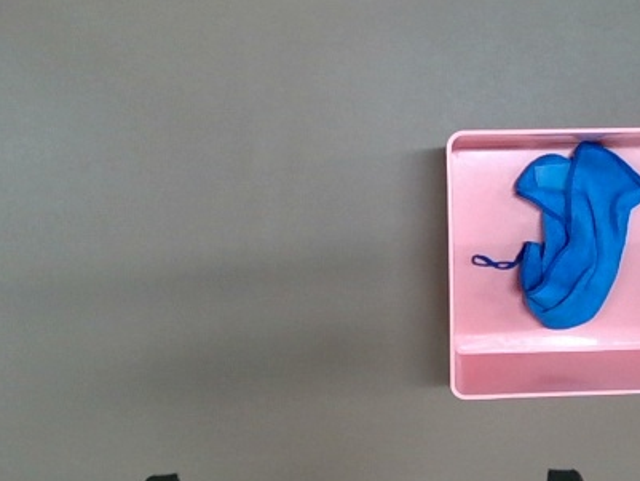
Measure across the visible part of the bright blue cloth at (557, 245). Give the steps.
Actual size ≈ 17.2 cm
Endpoints: (526, 302), (610, 152)
Apparent size = √((610 − 526)² + (302 − 152)²) = 172 px
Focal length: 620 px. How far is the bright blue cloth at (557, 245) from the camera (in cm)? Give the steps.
Depth = focal length × actual size / apparent size = 620 × 17.2 / 172 = 62.0 cm
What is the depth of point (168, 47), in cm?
60.9
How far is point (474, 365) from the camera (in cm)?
63.5
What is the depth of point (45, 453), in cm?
68.2
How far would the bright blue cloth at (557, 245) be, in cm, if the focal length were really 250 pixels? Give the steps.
Depth = focal length × actual size / apparent size = 250 × 17.2 / 172 = 25.0 cm
